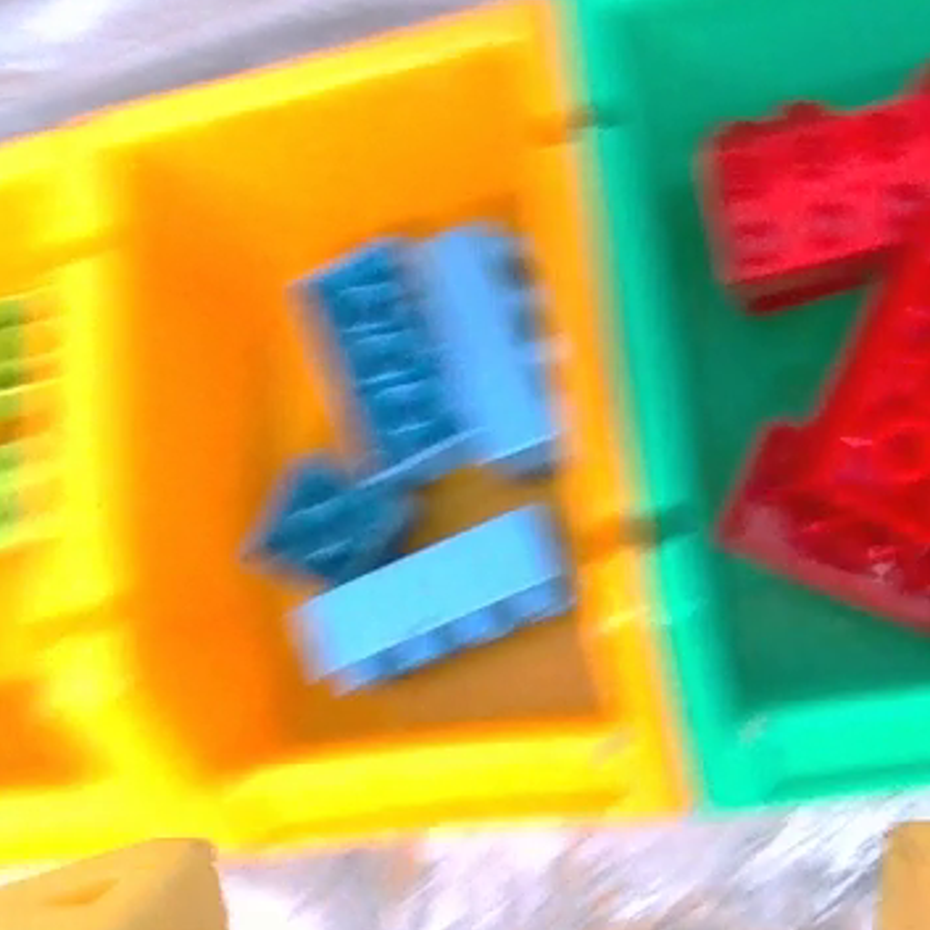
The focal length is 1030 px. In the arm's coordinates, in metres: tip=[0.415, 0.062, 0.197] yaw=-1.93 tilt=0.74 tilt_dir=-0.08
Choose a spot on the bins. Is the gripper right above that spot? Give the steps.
Bins: pixel (599, 383)
Where the gripper would land: (709, 813)
Offset right in the picture ~ -0.012 m
Offset up in the picture ~ 0.083 m
Picture right, in the arm's axes = (cos(yaw), sin(yaw)) = (cos(-1.93), sin(-1.93)) = (-0.352, -0.936)
Picture up, in the arm's axes = (-sin(yaw), cos(yaw)) = (0.936, -0.352)
Move = offset right * picture right + offset up * picture up = -0.012 * (-0.352, -0.936) + 0.083 * (0.936, -0.352) = (0.082, -0.018) m
Goal = tip + move = (0.415, 0.062) + (0.082, -0.018) = (0.497, 0.044) m
Length of the move = sqrt(0.082**2 + (-0.018)**2) = 0.084 m
Lined up (within 0.02 m)? 0.084 >= 0.02, so no
